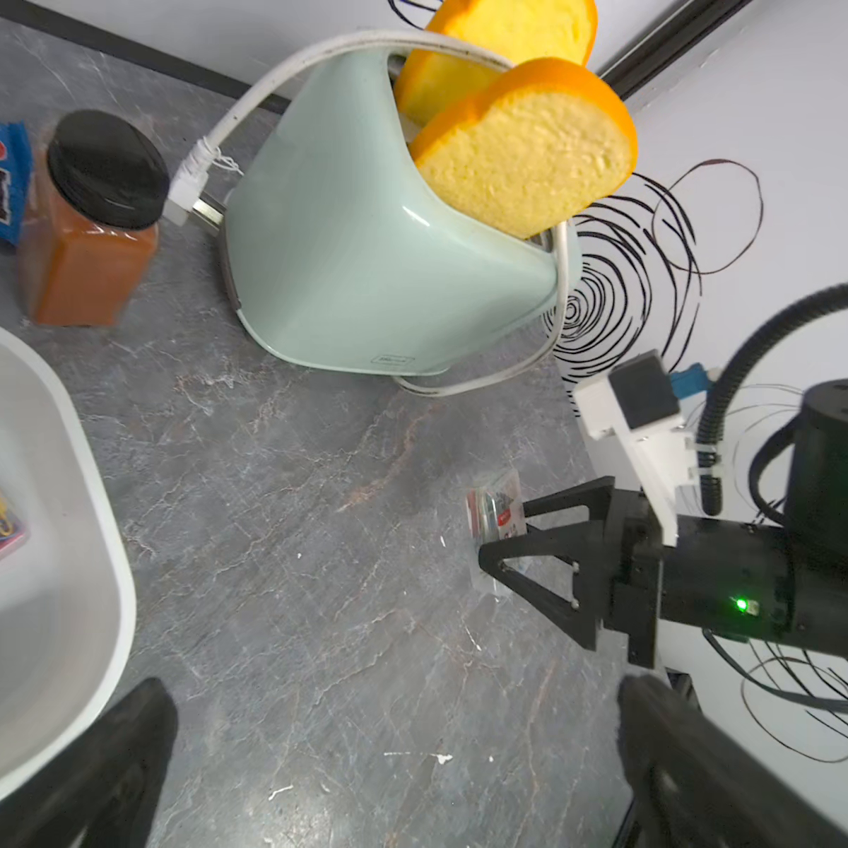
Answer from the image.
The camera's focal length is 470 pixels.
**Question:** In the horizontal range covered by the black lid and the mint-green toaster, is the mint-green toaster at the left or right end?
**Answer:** right

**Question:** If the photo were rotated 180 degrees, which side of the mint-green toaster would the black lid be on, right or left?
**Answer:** right

